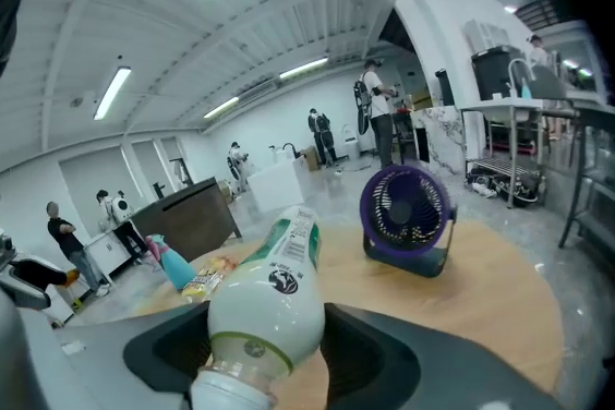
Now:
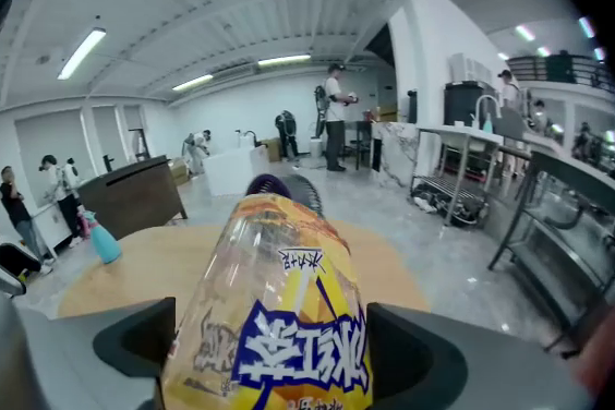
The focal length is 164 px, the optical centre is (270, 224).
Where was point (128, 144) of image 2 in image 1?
[171, 173]
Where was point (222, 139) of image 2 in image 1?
[258, 157]
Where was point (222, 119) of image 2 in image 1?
[255, 138]
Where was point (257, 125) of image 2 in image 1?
[291, 138]
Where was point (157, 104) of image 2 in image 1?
[191, 133]
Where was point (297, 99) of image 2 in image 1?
[324, 105]
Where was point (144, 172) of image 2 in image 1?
[197, 195]
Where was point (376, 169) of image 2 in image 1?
[426, 160]
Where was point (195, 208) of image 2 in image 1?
[247, 227]
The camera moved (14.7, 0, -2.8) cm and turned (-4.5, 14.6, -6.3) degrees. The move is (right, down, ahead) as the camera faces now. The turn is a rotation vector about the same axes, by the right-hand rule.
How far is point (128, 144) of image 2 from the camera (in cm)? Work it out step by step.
Same point in image 1: (171, 173)
Lens distortion: too large to triangulate
Depth by eye ≈ 337.4 cm
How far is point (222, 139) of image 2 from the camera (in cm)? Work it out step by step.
Same point in image 1: (258, 157)
Lens distortion: too large to triangulate
Depth by eye ≈ 498.4 cm
